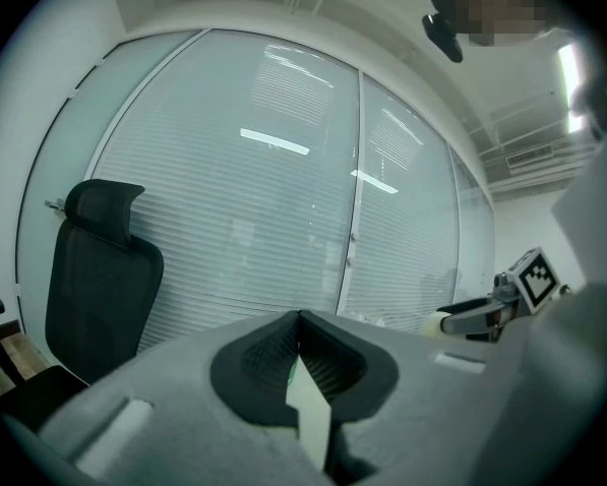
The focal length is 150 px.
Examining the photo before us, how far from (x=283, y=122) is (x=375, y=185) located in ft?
1.567

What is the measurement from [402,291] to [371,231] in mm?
360

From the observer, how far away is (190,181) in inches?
16.02

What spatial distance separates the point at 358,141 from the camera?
614 mm

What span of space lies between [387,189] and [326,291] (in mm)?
548

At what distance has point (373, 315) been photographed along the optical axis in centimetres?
61.3

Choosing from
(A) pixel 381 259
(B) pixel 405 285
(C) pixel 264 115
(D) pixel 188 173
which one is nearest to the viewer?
(D) pixel 188 173

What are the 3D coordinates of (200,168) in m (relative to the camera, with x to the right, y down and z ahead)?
(-0.337, -0.245, 0.416)

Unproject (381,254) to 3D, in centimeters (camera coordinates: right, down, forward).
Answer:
(34.2, 5.2, 63.0)

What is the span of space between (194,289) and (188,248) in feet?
0.422

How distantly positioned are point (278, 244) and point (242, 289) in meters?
0.185

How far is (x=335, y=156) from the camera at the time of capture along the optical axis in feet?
1.882

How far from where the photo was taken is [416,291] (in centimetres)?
71.5

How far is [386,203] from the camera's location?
652 millimetres

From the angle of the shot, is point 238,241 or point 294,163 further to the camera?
point 294,163

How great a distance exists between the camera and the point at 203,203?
423mm

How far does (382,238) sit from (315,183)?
1.233 ft

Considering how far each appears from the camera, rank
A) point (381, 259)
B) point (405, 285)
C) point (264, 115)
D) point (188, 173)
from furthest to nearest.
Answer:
point (405, 285)
point (381, 259)
point (264, 115)
point (188, 173)

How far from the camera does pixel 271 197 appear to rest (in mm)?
493

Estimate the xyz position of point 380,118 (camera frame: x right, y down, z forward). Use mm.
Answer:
(455, -725, 689)

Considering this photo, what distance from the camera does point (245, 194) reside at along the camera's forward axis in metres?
0.465

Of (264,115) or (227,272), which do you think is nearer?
(227,272)
